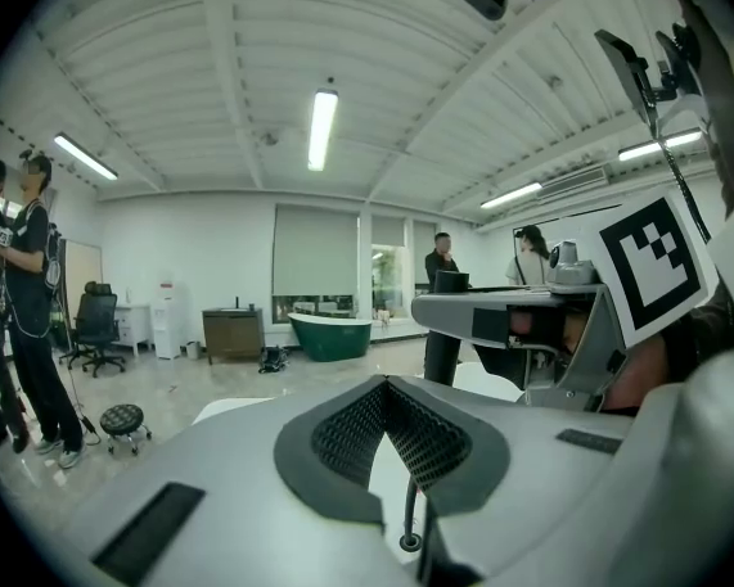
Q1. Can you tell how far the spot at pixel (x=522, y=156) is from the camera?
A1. Maybe 183.7 centimeters.

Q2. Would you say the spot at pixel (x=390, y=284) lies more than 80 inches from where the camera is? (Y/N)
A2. Y

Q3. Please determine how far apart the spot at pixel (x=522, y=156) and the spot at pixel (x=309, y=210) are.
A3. ~355.8 centimeters

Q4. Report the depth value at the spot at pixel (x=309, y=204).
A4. It's 326.7 centimeters away.

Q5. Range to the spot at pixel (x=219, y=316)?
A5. The depth is 231.7 centimeters.

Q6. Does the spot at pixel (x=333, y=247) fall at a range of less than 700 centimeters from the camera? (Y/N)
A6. Y

